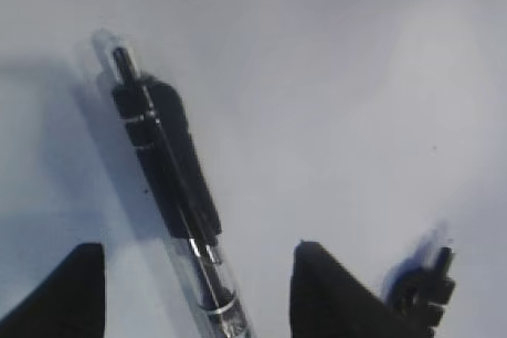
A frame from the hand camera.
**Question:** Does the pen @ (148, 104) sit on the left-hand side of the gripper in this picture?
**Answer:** yes

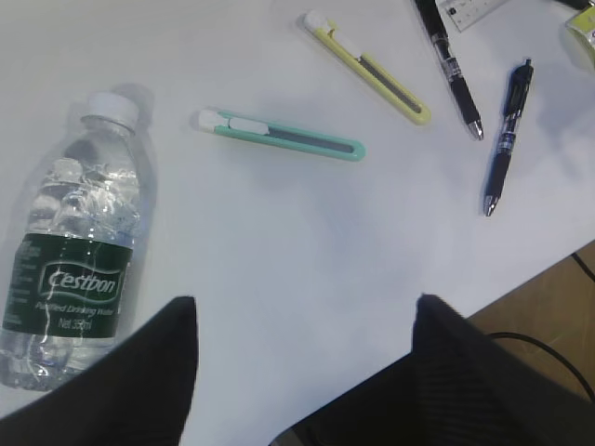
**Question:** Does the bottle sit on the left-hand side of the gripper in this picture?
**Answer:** yes

